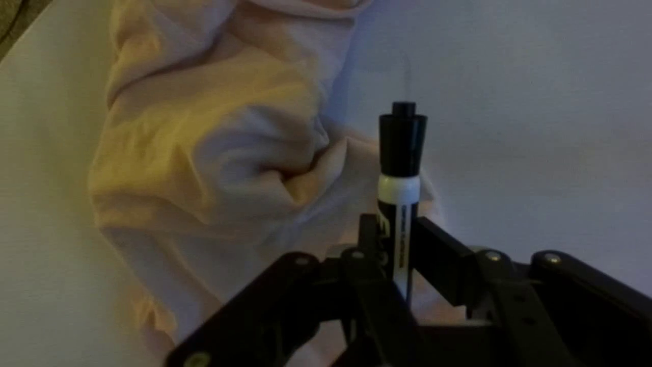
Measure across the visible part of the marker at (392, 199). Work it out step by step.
Actual span ~ 1.5 cm
Opposite edges: (378, 198), (417, 202)
Span in the image = sqrt((417 - 378)**2 + (202 - 198)**2) = 39 px
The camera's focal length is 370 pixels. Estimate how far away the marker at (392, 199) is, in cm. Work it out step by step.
Depth = focal length * actual span / span in the image = 370 * 1.5 / 39 = 14.2 cm
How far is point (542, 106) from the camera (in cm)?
18.3
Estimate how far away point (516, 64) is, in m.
0.180
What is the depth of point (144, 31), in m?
0.184
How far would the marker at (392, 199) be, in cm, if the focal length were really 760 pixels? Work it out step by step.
Depth = focal length * actual span / span in the image = 760 * 1.5 / 39 = 29.2 cm
